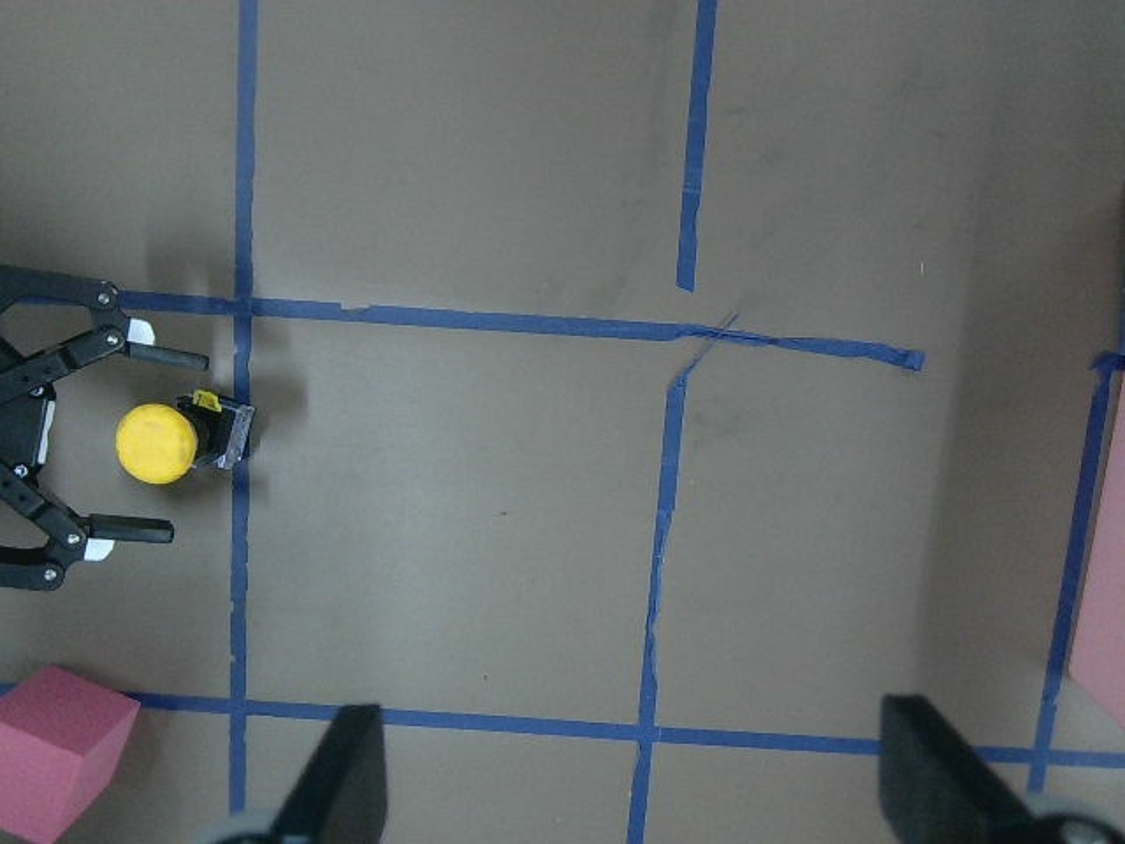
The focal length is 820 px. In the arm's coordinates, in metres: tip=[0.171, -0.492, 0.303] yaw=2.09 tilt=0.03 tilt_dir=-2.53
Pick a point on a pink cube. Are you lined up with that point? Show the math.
Pink cube: at (64, 725)
Where the gripper would land: (593, 484)
Offset right in the image: about -0.291 m
Offset up in the image: about -0.122 m
Image right, in the arm's axes = (cos(yaw), sin(yaw)) = (cos(2.09), sin(2.09)) = (-0.496, 0.868)
Image up, in the arm's axes = (-sin(yaw), cos(yaw)) = (-0.868, -0.496)
Move = offset right * image right + offset up * image up = -0.291 * (-0.496, 0.868) + (-0.122) * (-0.868, -0.496) = (0.250, -0.192) m
Target = tip + move = (0.171, -0.492) + (0.250, -0.192) = (0.421, -0.684) m
Distance to move = sqrt(0.250^2 + (-0.192)^2) = 0.315 m
Lined up (within 0.02 m)? 0.315 >= 0.02, so no
